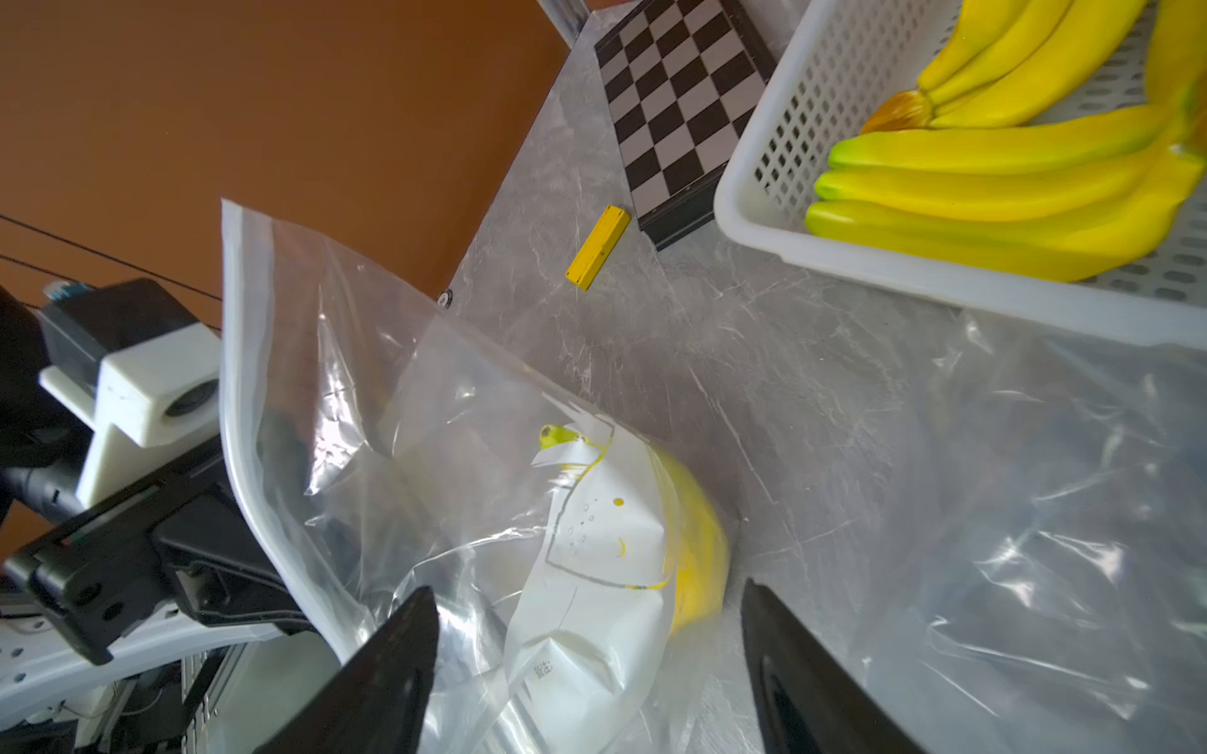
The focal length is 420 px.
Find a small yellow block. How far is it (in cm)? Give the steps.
Location: (593, 255)
Edges: (575, 284), (621, 209)
Span in pixels = √((621 - 575)² + (284 - 209)²) = 88 px
Actual span ≈ 9.3 cm
Depth = focal length · actual span / span in pixels = 420 · 9.3 / 88 = 44.4 cm
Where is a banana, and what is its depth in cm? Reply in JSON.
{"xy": [1091, 29], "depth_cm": 23.9}
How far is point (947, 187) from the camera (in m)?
0.259
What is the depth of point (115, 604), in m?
0.179
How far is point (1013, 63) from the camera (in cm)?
25.8
